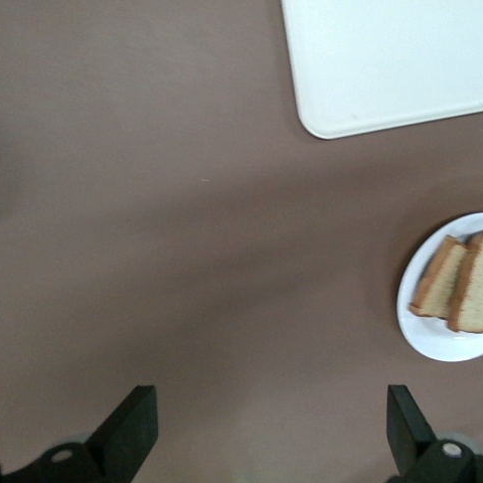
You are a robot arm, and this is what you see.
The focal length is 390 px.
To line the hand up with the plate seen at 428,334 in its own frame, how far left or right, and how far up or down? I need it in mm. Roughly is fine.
right: 196 millimetres, then down: 99 millimetres
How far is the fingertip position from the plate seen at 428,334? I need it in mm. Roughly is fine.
444 millimetres
